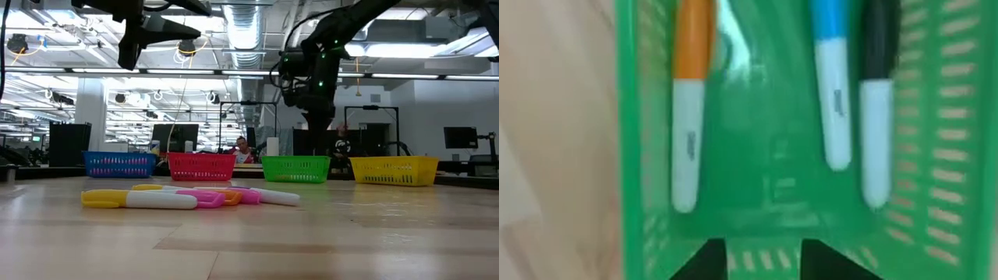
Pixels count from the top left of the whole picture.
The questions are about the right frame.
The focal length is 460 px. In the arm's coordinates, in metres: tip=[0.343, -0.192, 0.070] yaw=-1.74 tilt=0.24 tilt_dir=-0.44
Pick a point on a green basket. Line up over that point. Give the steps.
Green basket: at (803, 119)
Spot straight below the gripper: (732, 196)
Gap right in the image ~ 0.028 m
Gap up in the image ~ 0.031 m
Image right, in the arm's axes = (cos(yaw), sin(yaw)) = (cos(-1.74), sin(-1.74)) = (-0.168, -0.986)
Image up, in the arm's axes = (-sin(yaw), cos(yaw)) = (0.986, -0.168)
Move = gap right * image right + gap up * image up = 0.028 * (-0.168, -0.986) + 0.031 * (0.986, -0.168) = (0.026, -0.033) m
Goal = tip + move = (0.343, -0.192) + (0.026, -0.033) = (0.369, -0.225) m
Distance to move = sqrt(0.026**2 + (-0.033)**2) = 0.042 m
Lined up before the move (within 0.02 m)? 0.042 >= 0.02, so no
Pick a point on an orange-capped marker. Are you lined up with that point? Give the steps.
Orange-capped marker: at (688, 90)
Spot straight below the gripper: (732, 196)
Gap right in the image ~ -0.018 m
Gap up in the image ~ 0.042 m
Image right, in the arm's axes = (cos(yaw), sin(yaw)) = (cos(-1.74), sin(-1.74)) = (-0.168, -0.986)
Image up, in the arm's axes = (-sin(yaw), cos(yaw)) = (0.986, -0.168)
Move = gap right * image right + gap up * image up = -0.018 * (-0.168, -0.986) + 0.042 * (0.986, -0.168) = (0.044, 0.011) m
Goal = tip + move = (0.343, -0.192) + (0.044, 0.011) = (0.387, -0.181) m
Distance to move = sqrt(0.044**2 + 0.011**2) = 0.045 m
Lined up (within 0.02 m)? 0.045 >= 0.02, so no
